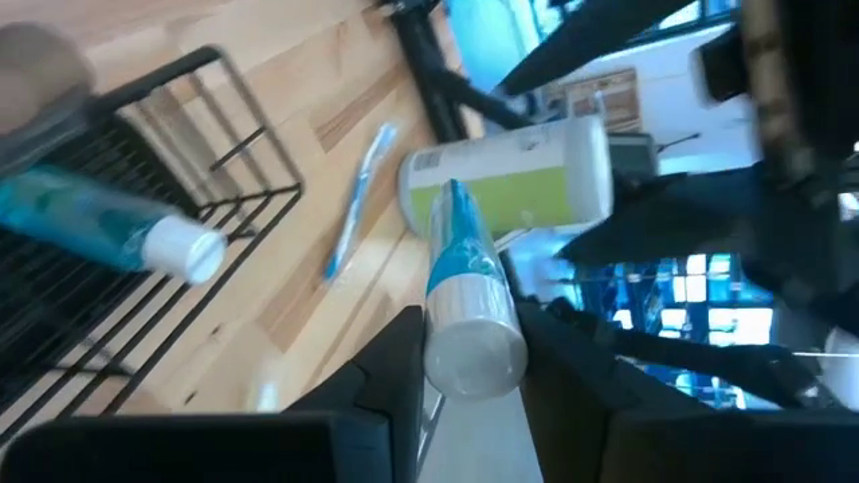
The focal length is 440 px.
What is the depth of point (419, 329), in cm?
9.0
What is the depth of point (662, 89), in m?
4.147
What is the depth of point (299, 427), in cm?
3.4
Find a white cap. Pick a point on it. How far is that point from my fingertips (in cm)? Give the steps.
Where the fingertips would meet: at (472, 321), depth ≈ 11.0 cm
White cap: at (183, 246), depth ≈ 16.8 cm
Forward = object depth - fingertip depth = 16.8 - 11.0 = 5.8 cm
Right of the fingertips ≈ -10.7 cm
Down from the fingertips ≈ -1.9 cm
Straight-line distance = √(forward² + right² + down²) = √(5.8² + (-10.7)² + (-1.9)²) = 12.3 cm
